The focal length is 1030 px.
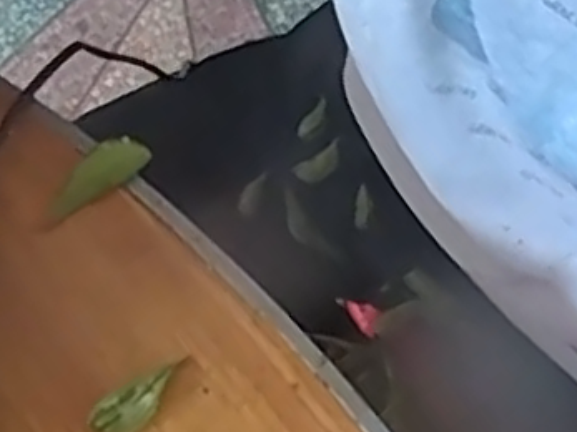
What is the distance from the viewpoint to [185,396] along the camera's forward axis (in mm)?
312

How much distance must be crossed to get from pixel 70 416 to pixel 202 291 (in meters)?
0.055

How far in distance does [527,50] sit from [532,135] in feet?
0.094

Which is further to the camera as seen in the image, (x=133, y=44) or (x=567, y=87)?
(x=133, y=44)

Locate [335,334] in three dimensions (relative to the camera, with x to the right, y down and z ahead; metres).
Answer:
(0.031, 0.080, 0.683)

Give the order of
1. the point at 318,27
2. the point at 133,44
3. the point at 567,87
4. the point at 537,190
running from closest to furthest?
the point at 567,87 < the point at 537,190 < the point at 318,27 < the point at 133,44

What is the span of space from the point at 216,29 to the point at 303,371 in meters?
0.931

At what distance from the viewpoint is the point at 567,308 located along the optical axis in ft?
1.238

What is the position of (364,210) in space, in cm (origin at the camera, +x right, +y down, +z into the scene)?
(4.2, -0.3, 55.9)

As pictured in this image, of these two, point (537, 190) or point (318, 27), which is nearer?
point (537, 190)

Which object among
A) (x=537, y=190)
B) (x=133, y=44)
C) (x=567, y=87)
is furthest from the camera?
(x=133, y=44)

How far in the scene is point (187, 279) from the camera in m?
0.328

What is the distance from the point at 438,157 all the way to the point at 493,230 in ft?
0.141

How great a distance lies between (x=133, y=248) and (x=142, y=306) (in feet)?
0.066

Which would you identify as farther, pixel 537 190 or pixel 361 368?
pixel 361 368

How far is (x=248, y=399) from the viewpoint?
0.310 meters

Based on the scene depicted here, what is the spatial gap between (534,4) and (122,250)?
15.0cm

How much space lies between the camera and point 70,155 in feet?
1.122

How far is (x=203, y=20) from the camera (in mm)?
1206

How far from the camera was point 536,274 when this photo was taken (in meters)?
0.374

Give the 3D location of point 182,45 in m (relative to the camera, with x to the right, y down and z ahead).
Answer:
(-0.123, -0.198, 1.204)

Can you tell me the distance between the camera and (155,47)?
1207 millimetres

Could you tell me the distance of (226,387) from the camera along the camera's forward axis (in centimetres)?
31.2
